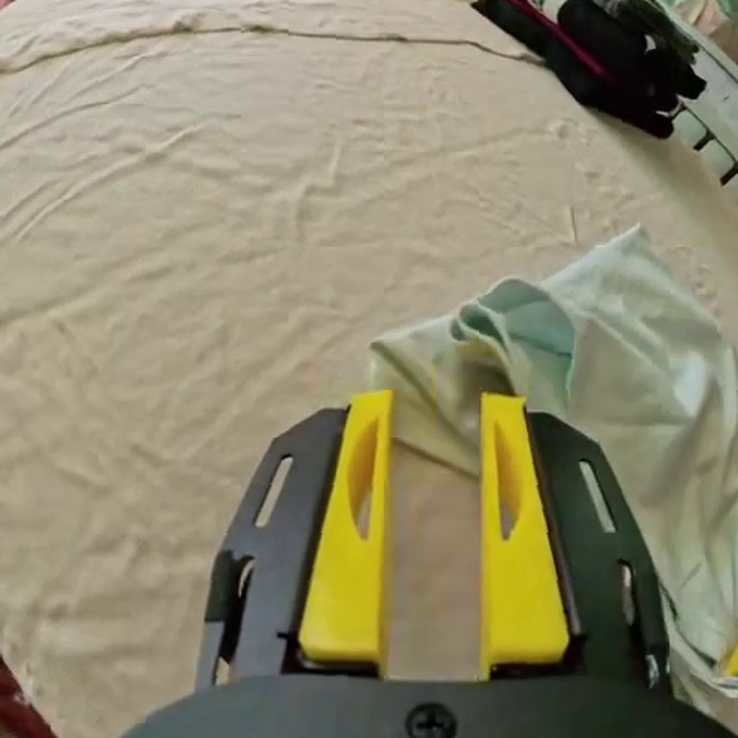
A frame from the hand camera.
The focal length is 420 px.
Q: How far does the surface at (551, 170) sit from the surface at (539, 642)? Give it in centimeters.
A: 41.9 centimeters
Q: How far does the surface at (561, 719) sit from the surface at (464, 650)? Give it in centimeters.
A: 14.1 centimeters
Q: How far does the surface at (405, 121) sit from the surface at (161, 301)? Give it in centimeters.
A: 24.7 centimeters
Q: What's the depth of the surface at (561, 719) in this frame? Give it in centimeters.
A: 3.8 centimeters
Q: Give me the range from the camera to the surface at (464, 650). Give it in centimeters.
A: 15.4 centimeters
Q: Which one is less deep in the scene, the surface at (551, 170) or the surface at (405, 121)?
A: The surface at (405, 121)
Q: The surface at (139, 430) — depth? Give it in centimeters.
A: 15.9 centimeters
